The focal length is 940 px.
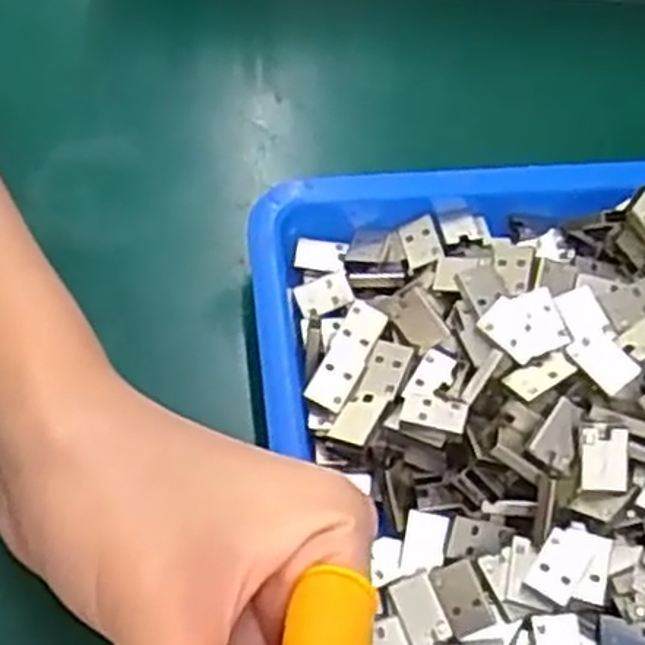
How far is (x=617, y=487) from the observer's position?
0.865 feet

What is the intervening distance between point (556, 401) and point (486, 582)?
53mm

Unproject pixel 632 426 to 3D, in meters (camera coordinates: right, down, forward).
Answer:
(0.083, 0.028, 0.263)

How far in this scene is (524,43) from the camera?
1.355 ft

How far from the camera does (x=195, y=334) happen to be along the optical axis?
31.2 cm

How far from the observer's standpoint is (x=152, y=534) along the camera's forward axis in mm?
192

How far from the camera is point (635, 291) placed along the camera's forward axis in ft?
0.935

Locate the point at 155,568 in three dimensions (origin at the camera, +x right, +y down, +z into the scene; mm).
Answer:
(-34, 49, 187)

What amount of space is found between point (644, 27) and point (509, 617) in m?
0.272

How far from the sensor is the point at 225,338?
1.024 feet

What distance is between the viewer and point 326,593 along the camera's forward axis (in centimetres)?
19.4

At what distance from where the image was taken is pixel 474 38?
1.347ft

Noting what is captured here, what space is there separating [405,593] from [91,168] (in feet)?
0.611

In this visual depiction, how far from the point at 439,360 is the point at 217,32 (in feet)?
0.641

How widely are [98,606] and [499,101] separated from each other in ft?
0.992

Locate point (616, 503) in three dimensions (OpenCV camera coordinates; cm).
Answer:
(7.8, 4.8, 26.3)

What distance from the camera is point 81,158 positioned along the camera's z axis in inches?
13.47
